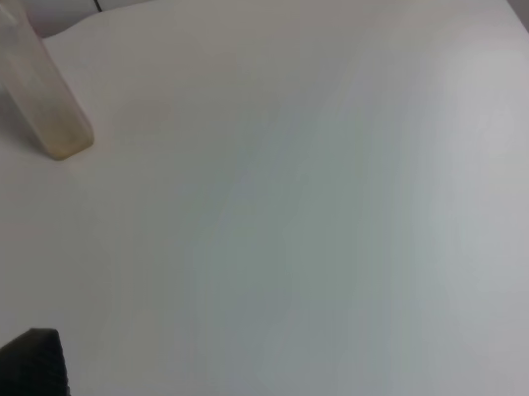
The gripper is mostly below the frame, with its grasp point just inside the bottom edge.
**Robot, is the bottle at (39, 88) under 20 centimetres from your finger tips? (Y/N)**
N

